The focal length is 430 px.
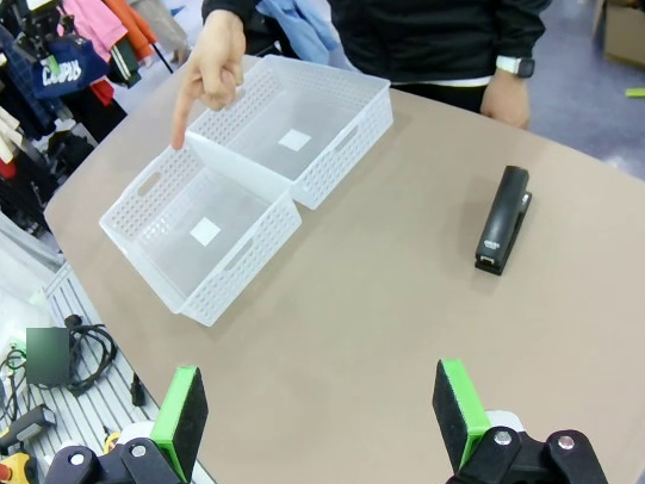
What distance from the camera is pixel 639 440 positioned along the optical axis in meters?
0.305

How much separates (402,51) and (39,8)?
0.624 metres

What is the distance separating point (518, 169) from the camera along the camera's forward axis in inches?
17.74

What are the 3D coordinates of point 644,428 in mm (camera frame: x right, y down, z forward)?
(315, 179, 309)

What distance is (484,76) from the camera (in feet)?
2.238

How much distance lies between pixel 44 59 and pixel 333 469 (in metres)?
0.773

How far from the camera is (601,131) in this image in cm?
154.6

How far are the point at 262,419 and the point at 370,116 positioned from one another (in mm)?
417

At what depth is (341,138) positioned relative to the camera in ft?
1.827

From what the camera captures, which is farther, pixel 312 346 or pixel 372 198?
pixel 372 198

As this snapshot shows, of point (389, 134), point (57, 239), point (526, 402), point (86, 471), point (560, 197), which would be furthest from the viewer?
point (57, 239)

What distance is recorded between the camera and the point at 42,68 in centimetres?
63.7

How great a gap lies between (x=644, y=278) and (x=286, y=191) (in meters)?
0.439

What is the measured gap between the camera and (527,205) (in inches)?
18.97

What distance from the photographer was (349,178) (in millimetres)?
610

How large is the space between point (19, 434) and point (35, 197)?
2.352 m

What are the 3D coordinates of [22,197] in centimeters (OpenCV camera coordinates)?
(-173.8, -26.9, 208.1)

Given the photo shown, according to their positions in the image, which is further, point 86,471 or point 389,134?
point 389,134

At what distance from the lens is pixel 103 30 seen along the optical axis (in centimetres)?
158.9

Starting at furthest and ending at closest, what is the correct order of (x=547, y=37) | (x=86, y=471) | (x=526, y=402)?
(x=547, y=37) > (x=526, y=402) > (x=86, y=471)

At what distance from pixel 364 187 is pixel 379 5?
305 millimetres

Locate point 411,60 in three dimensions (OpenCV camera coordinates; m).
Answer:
(0.155, -0.314, 0.693)
